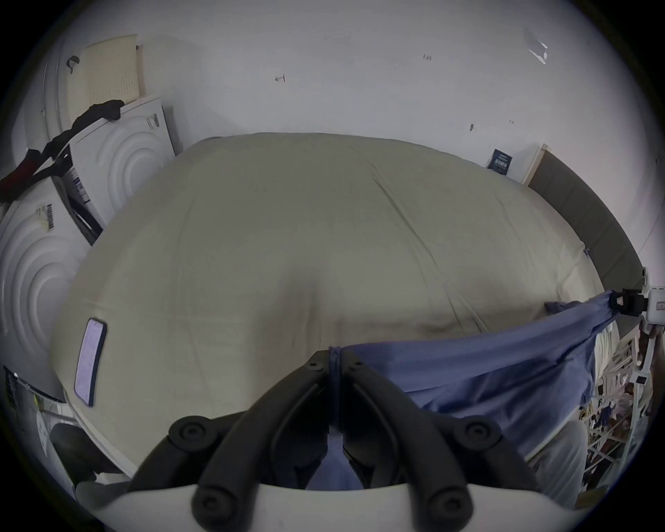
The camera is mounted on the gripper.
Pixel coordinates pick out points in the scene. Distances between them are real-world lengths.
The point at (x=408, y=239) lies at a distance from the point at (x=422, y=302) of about 0.126 meters.
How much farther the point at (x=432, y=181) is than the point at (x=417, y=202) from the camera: 0.088 meters.
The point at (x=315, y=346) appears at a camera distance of 0.223 meters.
